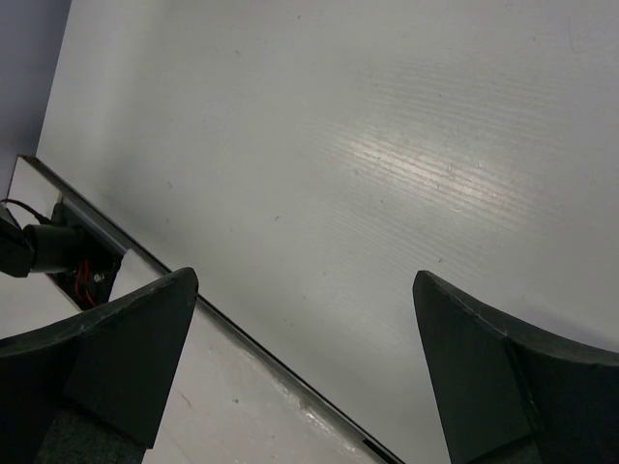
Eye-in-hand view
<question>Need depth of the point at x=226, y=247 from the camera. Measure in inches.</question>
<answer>Approximately 14.4 in</answer>
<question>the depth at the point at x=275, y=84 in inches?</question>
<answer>Approximately 13.5 in</answer>
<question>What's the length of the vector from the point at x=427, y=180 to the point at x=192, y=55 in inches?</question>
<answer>Approximately 12.1 in</answer>
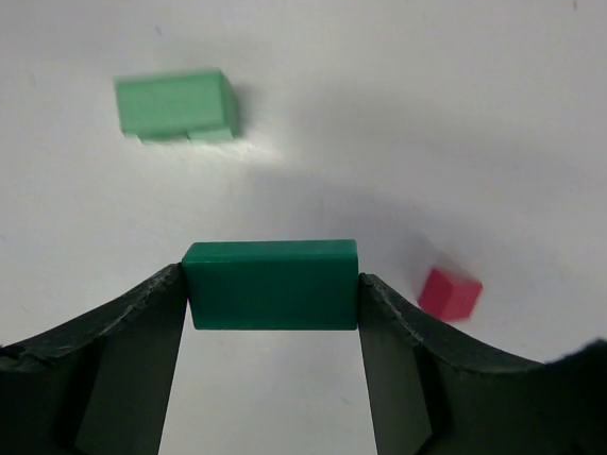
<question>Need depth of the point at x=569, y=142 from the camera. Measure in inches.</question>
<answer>Approximately 11.4 in</answer>
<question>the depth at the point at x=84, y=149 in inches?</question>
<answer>Approximately 11.1 in</answer>
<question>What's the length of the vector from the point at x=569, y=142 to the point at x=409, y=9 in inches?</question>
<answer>Approximately 5.6 in</answer>
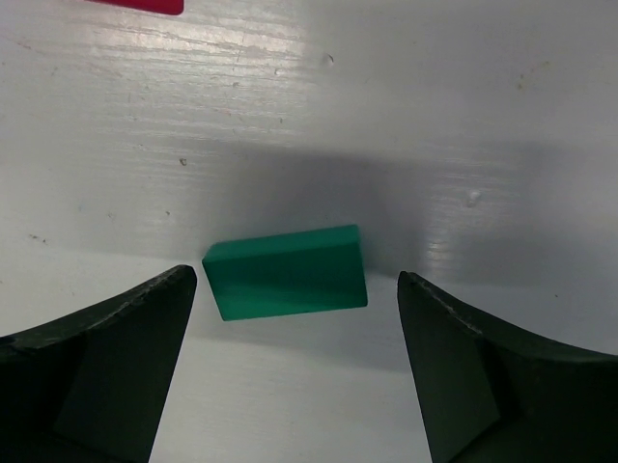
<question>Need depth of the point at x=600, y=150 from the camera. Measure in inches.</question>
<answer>Approximately 5.1 in</answer>
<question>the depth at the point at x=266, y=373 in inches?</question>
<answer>Approximately 7.2 in</answer>
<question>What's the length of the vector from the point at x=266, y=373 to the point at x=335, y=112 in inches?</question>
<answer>Approximately 5.0 in</answer>
